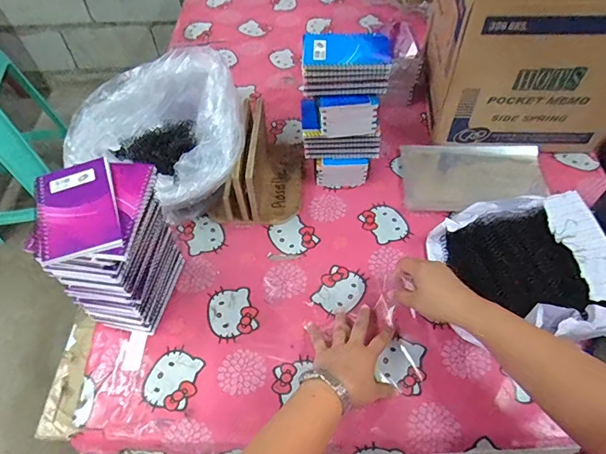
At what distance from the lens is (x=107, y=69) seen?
6.309 ft

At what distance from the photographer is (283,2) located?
1.11 meters

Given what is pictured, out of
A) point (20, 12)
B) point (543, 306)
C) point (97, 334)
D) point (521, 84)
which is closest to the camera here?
point (543, 306)

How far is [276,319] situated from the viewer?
634mm

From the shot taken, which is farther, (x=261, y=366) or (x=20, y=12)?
(x=20, y=12)

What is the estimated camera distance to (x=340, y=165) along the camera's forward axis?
748 mm

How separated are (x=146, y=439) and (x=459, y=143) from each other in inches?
28.51

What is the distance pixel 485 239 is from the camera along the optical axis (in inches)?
26.01

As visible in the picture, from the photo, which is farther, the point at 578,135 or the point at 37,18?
the point at 37,18

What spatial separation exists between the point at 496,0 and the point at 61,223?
700 millimetres

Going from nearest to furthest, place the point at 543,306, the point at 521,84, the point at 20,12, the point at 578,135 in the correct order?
the point at 543,306, the point at 521,84, the point at 578,135, the point at 20,12

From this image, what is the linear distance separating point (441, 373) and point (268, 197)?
403 millimetres

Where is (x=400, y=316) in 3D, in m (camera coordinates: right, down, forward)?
(0.147, 0.135, 0.625)

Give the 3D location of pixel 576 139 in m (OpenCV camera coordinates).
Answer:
(0.517, -0.165, 0.785)

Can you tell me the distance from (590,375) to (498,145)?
1.634 ft

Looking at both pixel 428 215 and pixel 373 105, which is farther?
pixel 428 215

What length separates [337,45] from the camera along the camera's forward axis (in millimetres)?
645

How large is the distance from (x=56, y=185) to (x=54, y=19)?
1.68m

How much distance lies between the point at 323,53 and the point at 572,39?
1.243 feet

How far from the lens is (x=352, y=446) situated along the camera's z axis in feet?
1.77

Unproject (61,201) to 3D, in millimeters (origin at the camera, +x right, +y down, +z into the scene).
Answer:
(-277, -29, 477)

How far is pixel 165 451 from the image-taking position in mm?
558

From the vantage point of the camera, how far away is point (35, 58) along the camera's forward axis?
6.047 ft
